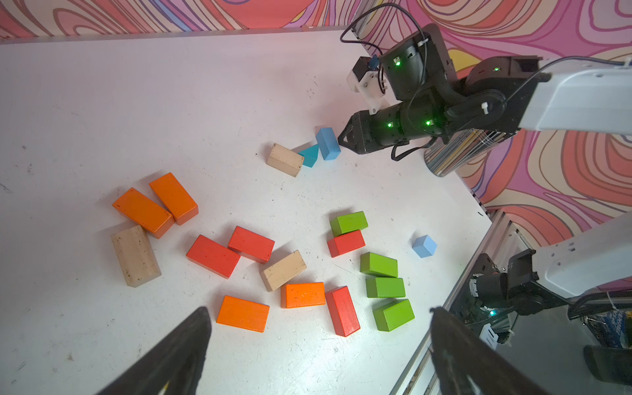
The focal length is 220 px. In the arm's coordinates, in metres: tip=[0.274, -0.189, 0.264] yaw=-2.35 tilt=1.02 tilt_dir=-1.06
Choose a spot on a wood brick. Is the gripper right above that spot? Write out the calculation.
Wood brick: pixel (285, 160)
Where the gripper would land: (244, 319)
Error right in the picture ≈ 0.035 m
Error up in the picture ≈ 0.231 m
Picture right, in the arm's axes = (cos(yaw), sin(yaw)) = (cos(-2.35), sin(-2.35)) = (-0.703, -0.711)
Picture up, in the arm's axes = (-sin(yaw), cos(yaw)) = (0.711, -0.703)
Move = error right · picture right + error up · picture up = 0.035 · (-0.703, -0.711) + 0.231 · (0.711, -0.703) = (0.140, -0.187) m
Target = tip + move = (0.274, -0.189) + (0.140, -0.187) = (0.414, -0.376) m
Length of the move = √(0.140² + (-0.187)²) = 0.234 m
Lined up (within 0.02 m)? 0.234 ≥ 0.02, so no
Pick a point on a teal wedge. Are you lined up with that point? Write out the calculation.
Teal wedge: pixel (309, 156)
Where the gripper would land: (244, 319)
Error right in the picture ≈ 0.081 m
Error up in the picture ≈ 0.253 m
Picture right, in the arm's axes = (cos(yaw), sin(yaw)) = (cos(-2.35), sin(-2.35)) = (-0.703, -0.711)
Picture up, in the arm's axes = (-sin(yaw), cos(yaw)) = (0.711, -0.703)
Move = error right · picture right + error up · picture up = 0.081 · (-0.703, -0.711) + 0.253 · (0.711, -0.703) = (0.123, -0.235) m
Target = tip + move = (0.274, -0.189) + (0.123, -0.235) = (0.397, -0.424) m
Length of the move = √(0.123² + (-0.235)²) = 0.265 m
Lined up (within 0.02 m)? 0.265 ≥ 0.02, so no
